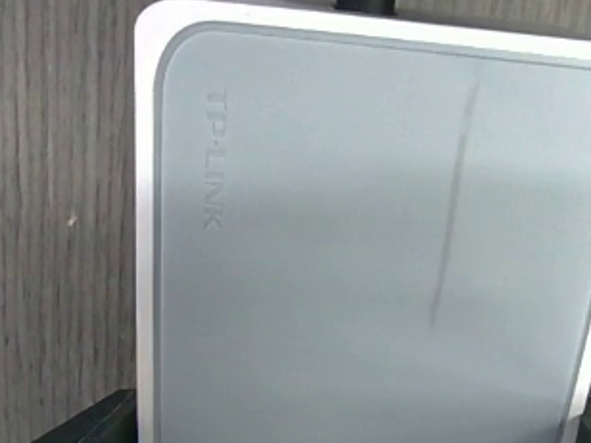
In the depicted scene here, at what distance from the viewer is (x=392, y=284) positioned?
0.120 m

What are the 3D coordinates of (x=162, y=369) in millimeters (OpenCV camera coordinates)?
(-20, 22, 125)

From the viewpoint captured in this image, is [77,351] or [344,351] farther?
[77,351]

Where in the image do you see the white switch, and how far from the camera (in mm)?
(388, 307), 121 mm

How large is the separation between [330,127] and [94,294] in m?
0.063

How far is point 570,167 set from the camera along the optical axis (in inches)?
4.50

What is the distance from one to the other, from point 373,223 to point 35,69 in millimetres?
68

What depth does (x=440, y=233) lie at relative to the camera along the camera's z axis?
0.386 feet

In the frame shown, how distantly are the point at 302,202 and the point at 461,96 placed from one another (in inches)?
1.03

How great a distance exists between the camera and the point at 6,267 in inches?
6.03

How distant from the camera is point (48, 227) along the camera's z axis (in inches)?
5.99

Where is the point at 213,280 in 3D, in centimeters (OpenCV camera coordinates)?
(-1.2, 0.9, 12.1)

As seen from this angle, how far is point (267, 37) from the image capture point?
112 millimetres

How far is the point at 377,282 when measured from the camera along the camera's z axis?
4.73 inches

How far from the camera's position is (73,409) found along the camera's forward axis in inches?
6.19

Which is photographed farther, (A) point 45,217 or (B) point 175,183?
(A) point 45,217

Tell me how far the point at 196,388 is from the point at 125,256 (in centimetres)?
3.7

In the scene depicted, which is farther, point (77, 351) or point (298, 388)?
point (77, 351)
